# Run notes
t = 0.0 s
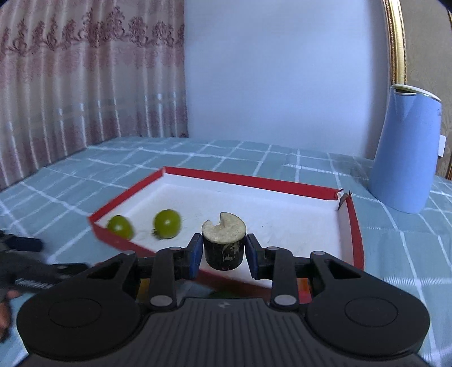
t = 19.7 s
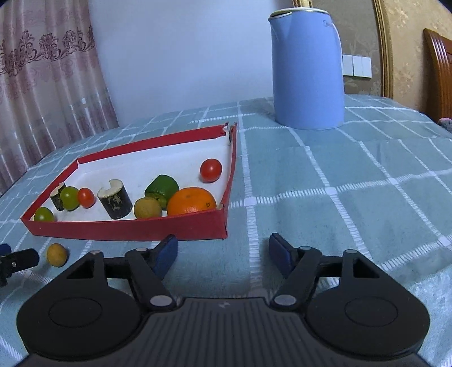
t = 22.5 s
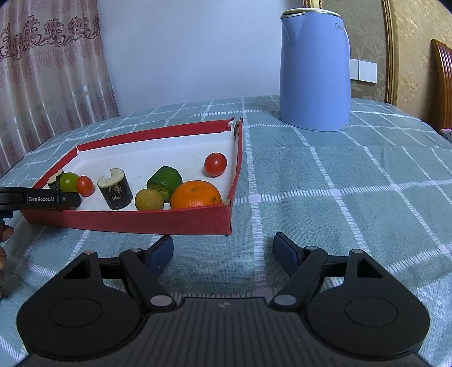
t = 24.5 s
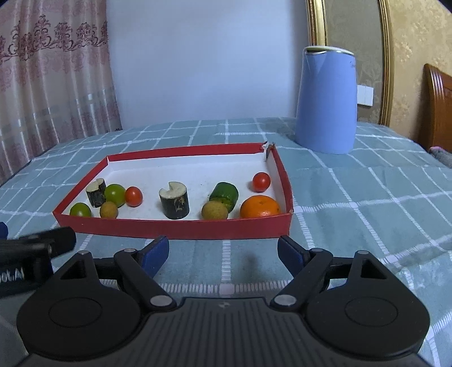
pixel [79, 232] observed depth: 24 cm
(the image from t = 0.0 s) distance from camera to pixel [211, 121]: 130 cm
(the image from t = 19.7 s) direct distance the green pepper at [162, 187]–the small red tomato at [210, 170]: 6 cm
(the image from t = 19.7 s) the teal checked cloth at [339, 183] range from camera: 21 cm
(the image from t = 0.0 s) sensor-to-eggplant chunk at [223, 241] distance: 12 cm
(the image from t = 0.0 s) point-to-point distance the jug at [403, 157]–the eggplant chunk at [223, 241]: 36 cm
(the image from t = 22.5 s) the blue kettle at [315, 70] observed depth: 29 cm
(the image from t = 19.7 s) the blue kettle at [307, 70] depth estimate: 30 cm
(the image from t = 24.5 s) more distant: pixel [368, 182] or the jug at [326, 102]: the jug at [326, 102]
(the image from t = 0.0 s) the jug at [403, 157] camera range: 27 cm
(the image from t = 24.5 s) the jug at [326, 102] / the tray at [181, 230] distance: 37 cm
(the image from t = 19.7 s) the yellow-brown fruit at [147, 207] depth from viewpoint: 20 cm
